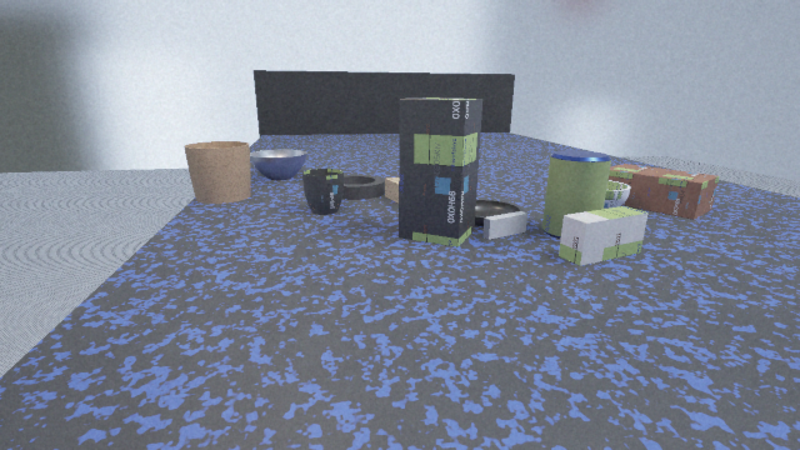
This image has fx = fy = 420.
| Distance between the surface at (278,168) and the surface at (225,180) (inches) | 6.7 |
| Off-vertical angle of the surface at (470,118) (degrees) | 0 |
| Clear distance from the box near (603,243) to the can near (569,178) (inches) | 0.8 |
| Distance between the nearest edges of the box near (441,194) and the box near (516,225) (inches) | 0.7 |
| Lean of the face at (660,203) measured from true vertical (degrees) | 0 |
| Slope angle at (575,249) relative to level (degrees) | 89 |
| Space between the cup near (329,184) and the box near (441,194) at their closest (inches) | 5.1 |
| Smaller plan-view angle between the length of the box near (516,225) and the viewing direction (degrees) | 61 |
